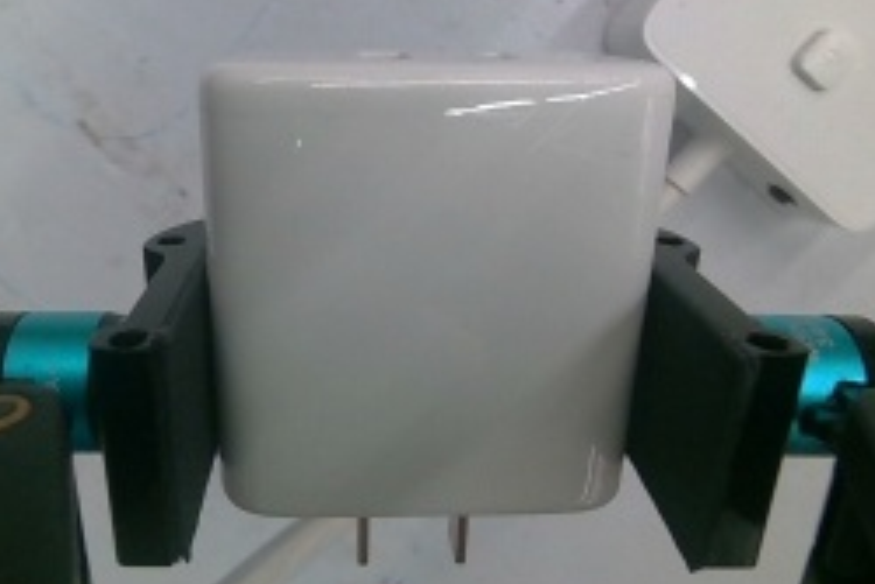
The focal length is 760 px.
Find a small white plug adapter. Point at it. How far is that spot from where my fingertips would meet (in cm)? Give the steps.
Where the fingertips would meet: pixel (408, 319), depth ≈ 11.4 cm
Small white plug adapter: pixel (432, 190), depth ≈ 8.1 cm
Forward = object depth − fingertip depth = 8.1 − 11.4 = -3.3 cm
Right of the fingertips ≈ 0.0 cm
Down from the fingertips ≈ -1.6 cm
Straight-line distance = √(forward² + right² + down²) = √((-3.3)² + 0.0² + (-1.6)²) = 3.7 cm
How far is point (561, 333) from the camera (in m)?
0.086
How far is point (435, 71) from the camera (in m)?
0.078
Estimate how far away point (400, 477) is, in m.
0.091
